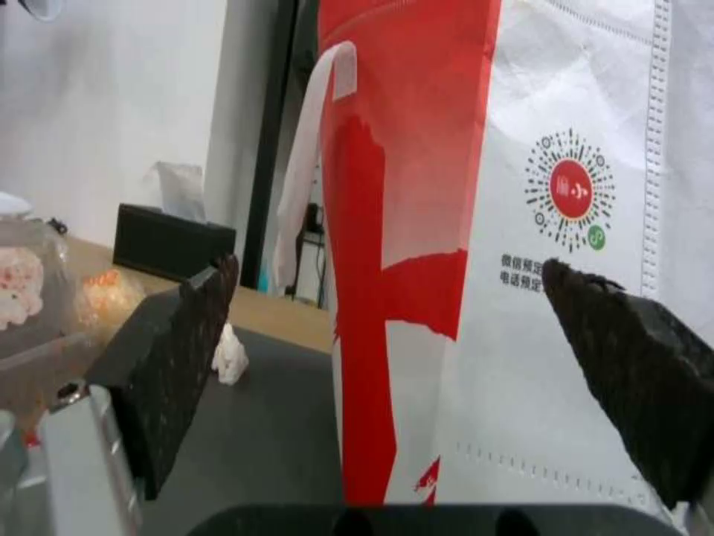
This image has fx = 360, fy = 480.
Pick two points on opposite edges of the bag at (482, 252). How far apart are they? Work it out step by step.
Physical size ~ 21.9 cm
Edge pixels: (276, 248), (658, 256)
Apparent size = sqrt((658 - 276)**2 + (256 - 248)**2) = 382 px
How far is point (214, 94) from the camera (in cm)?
83.7
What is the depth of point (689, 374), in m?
0.073
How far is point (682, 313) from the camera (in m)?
0.176
